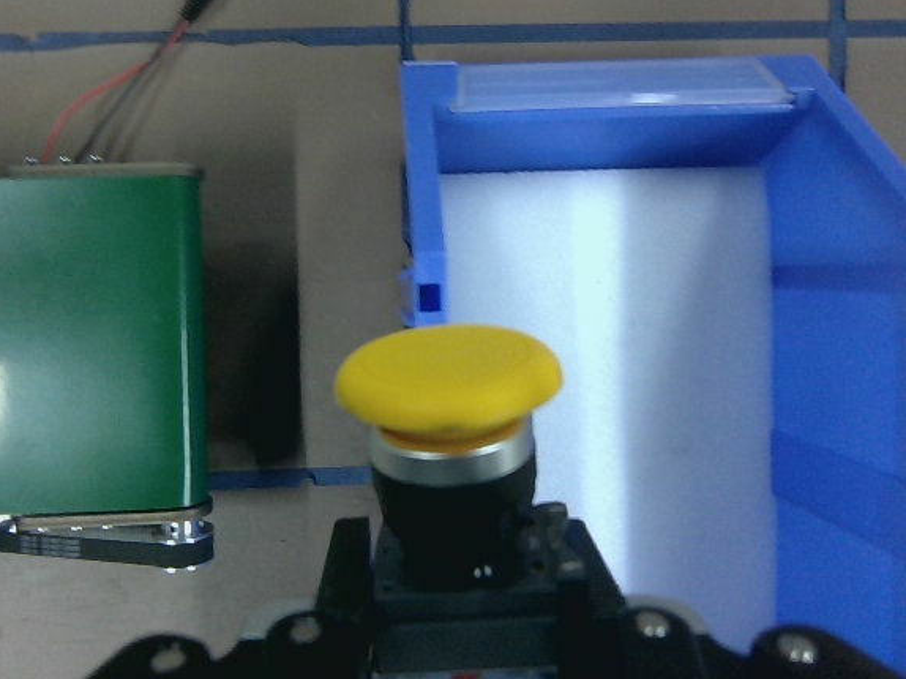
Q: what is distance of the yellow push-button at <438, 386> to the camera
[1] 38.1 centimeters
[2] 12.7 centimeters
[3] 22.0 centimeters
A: 2
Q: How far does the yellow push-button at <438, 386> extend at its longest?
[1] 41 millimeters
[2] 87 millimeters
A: 1
